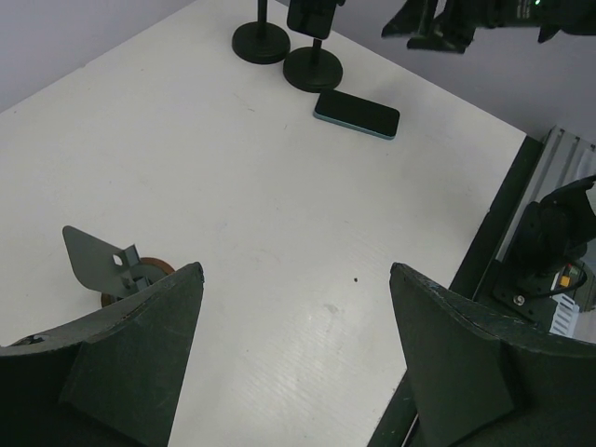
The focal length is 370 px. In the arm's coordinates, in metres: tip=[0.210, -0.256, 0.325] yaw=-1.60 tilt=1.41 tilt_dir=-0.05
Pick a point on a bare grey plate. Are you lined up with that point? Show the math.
Bare grey plate: pixel (94, 256)
Going straight down, the gripper lands at: (268, 379)
Gap right in the picture: about -0.175 m
Gap up in the picture: about 0.090 m
Picture right, in the arm's axes = (cos(yaw), sin(yaw)) = (cos(-1.60), sin(-1.60)) = (-0.029, -1.000)
Picture up, in the arm's axes = (-sin(yaw), cos(yaw)) = (1.000, -0.029)
Move = gap right * picture right + gap up * picture up = -0.175 * (-0.029, -1.000) + 0.090 * (1.000, -0.029) = (0.095, 0.172) m
Goal = tip + move = (0.210, -0.256) + (0.095, 0.172) = (0.305, -0.084) m
Length of the move = sqrt(0.095^2 + 0.172^2) = 0.196 m
Lined up (within 0.02 m)? 0.196 >= 0.02, so no
